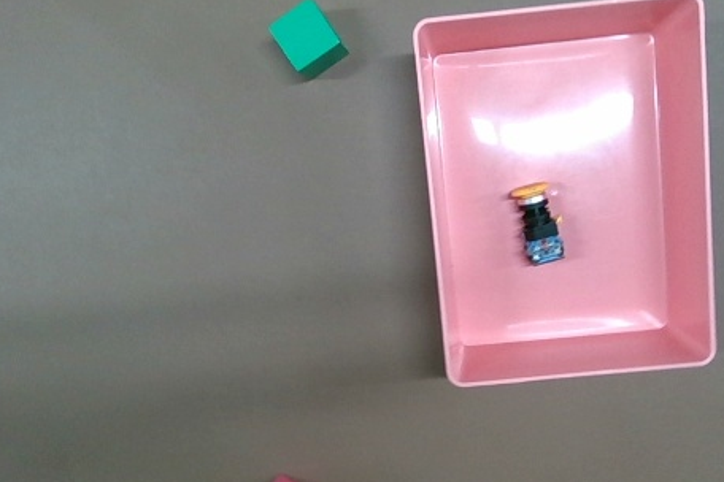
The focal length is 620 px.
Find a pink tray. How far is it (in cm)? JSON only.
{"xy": [685, 181], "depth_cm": 56.5}
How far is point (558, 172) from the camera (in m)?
0.619
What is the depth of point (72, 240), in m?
0.648
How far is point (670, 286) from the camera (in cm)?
62.2
